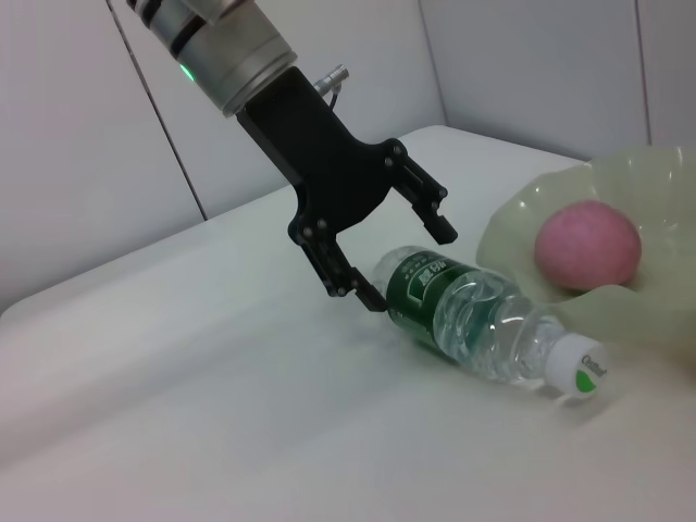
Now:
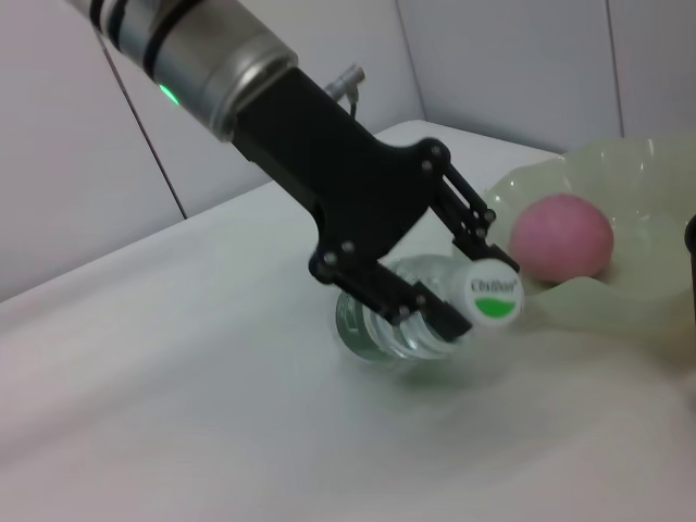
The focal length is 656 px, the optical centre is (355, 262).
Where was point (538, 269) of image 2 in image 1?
[565, 277]
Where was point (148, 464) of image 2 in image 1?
[165, 464]
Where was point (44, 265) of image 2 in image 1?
[64, 263]
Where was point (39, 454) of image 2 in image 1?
[56, 450]
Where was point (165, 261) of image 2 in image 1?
[185, 261]
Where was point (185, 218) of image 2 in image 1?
[205, 219]
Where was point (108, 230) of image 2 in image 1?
[128, 228]
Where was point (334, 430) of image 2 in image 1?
[353, 434]
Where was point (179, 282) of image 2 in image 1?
[199, 282]
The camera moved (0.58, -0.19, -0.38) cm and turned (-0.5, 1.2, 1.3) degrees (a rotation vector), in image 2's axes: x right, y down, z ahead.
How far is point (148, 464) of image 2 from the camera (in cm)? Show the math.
Same point in image 1: (165, 464)
Lens distortion: small
Corrected for the turn = (165, 464) rotated by (0.5, -1.2, -1.3) degrees = (155, 463)
Disparity in x = 155 - 148 = 7 px, too small to triangulate
Depth by eye ≈ 43.5 cm
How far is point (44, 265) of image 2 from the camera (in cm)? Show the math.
Same point in image 1: (64, 263)
Lens distortion: small
Corrected for the turn = (64, 263) rotated by (0.5, -1.2, -1.3) degrees = (47, 264)
Disparity in x = 47 - 44 = 3 px, too small to triangulate
Depth by eye ≈ 79.7 cm
